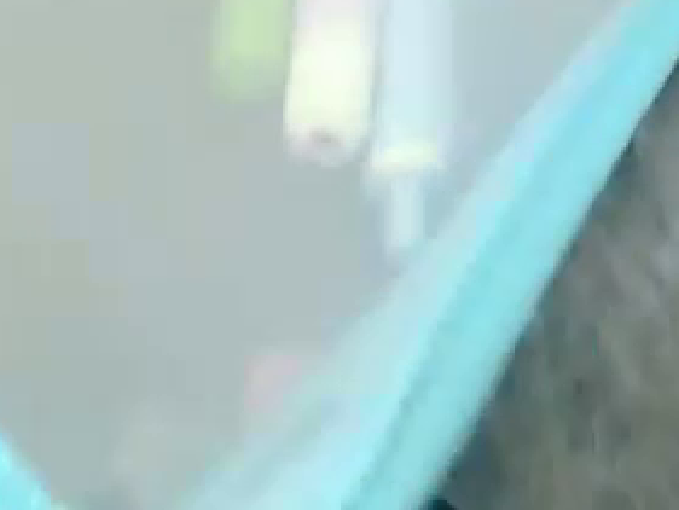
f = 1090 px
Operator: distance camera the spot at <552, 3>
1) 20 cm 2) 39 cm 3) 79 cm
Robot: 1)
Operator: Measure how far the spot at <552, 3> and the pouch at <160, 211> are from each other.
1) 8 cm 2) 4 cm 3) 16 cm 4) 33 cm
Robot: 1)
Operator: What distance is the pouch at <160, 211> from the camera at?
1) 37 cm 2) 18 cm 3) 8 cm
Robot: 2)
